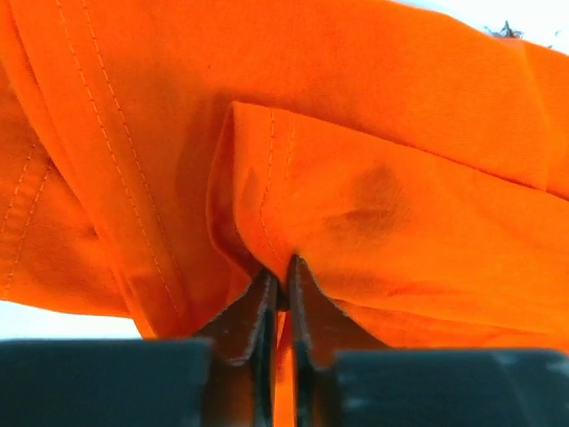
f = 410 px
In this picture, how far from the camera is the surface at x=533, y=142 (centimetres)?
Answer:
14.1
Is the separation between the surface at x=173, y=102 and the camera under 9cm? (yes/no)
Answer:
no
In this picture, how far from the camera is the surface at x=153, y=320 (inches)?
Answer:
5.4
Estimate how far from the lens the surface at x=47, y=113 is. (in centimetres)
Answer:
11.5
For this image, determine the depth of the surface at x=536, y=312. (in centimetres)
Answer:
15.7
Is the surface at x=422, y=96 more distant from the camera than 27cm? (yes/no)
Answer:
no
